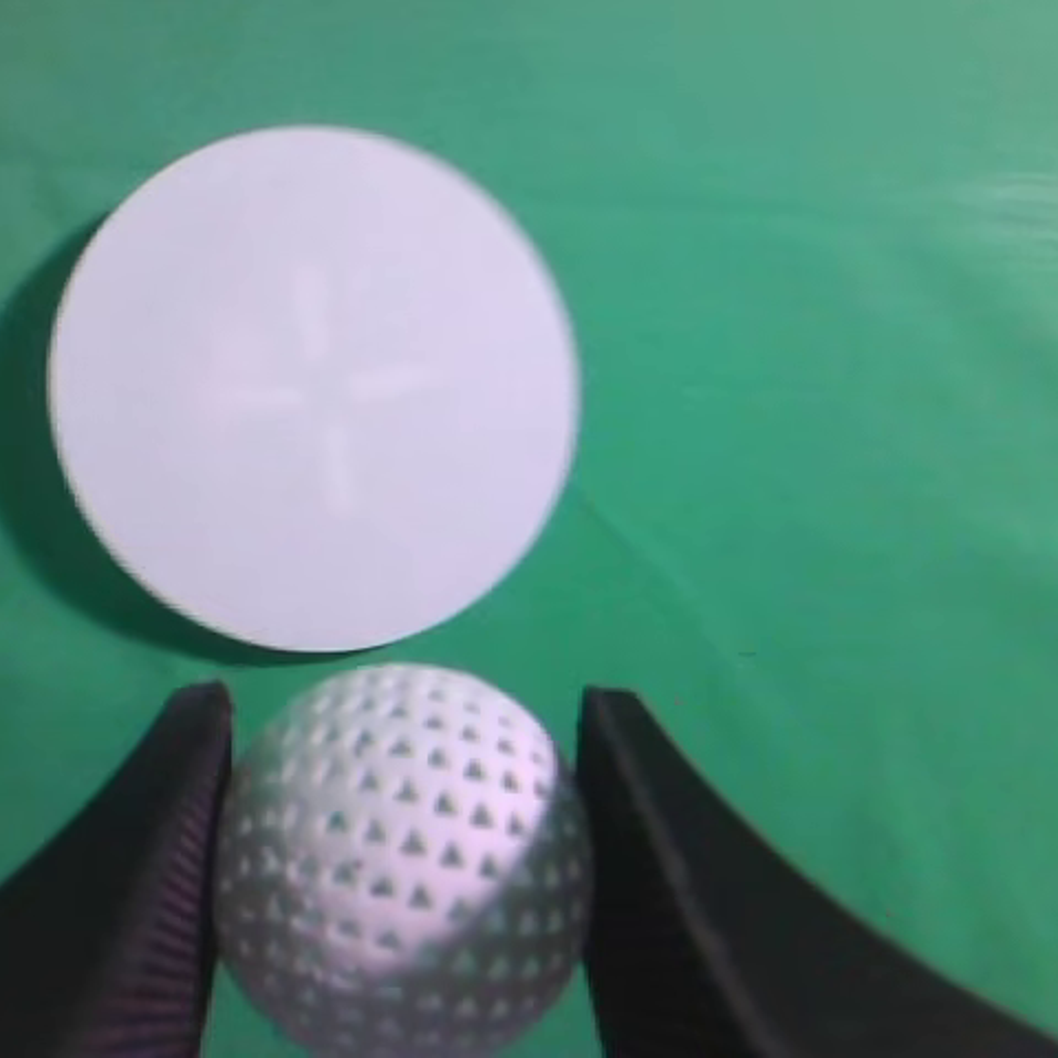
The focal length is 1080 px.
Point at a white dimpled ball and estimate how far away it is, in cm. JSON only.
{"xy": [404, 862], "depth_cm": 9.6}
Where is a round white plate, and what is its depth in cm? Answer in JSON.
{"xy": [316, 386], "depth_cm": 25.2}
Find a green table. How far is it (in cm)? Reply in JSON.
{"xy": [878, 441], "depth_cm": 26.1}
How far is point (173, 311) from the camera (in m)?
0.249
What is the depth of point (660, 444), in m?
0.260
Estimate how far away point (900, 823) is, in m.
0.255
